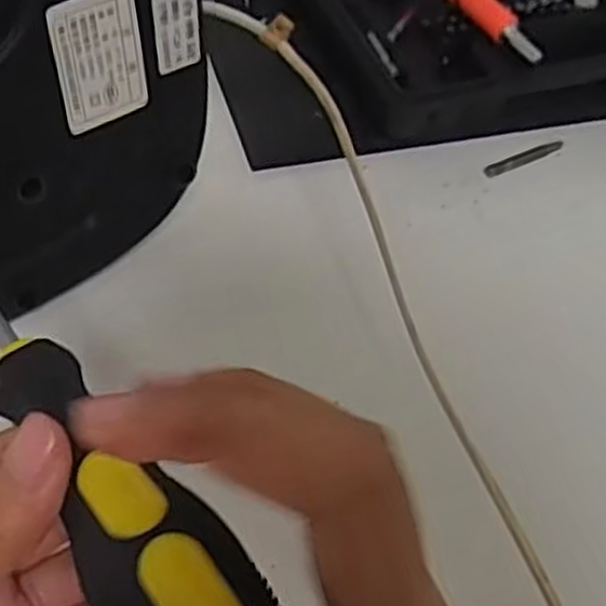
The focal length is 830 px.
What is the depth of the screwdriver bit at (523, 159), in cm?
42.3
